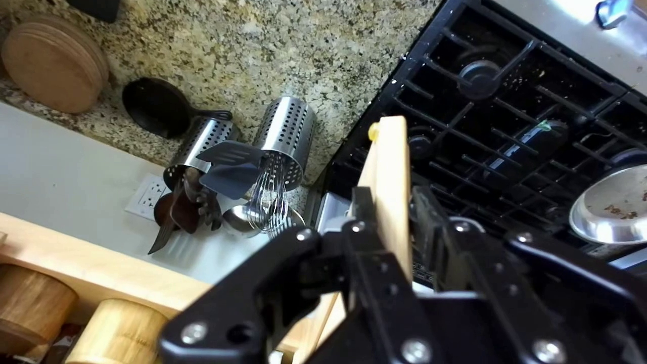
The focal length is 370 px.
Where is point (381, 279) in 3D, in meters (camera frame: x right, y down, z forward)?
(0.014, 0.024, 0.093)

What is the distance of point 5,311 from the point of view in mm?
363

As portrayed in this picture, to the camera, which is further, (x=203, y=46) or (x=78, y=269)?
(x=203, y=46)

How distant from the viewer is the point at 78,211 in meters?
0.741

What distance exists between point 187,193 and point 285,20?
373 millimetres

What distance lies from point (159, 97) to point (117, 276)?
540 mm

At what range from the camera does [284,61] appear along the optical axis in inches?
29.85

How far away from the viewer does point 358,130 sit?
0.843 meters

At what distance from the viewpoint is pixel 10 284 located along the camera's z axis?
1.243 feet

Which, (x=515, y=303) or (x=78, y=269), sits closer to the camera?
(x=515, y=303)

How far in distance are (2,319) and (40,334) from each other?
36 mm

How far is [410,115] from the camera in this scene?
79.3cm

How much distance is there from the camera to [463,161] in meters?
0.876

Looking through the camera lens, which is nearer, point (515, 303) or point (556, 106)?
point (515, 303)

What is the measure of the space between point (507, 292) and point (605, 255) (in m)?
1.252

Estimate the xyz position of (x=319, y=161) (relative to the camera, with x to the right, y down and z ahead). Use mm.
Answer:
(-17, -56, 943)

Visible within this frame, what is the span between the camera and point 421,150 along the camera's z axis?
86.5 centimetres

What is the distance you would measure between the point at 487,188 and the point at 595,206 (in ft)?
0.798

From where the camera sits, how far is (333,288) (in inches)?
4.89

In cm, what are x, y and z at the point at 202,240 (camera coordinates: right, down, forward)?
(-26.8, 12.6, 81.0)

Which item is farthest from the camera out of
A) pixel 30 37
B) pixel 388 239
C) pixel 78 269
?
pixel 30 37

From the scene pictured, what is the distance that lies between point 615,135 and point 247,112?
31.12 inches

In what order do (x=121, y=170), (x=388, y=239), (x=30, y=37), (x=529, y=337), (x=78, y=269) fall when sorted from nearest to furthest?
(x=529, y=337)
(x=388, y=239)
(x=78, y=269)
(x=30, y=37)
(x=121, y=170)
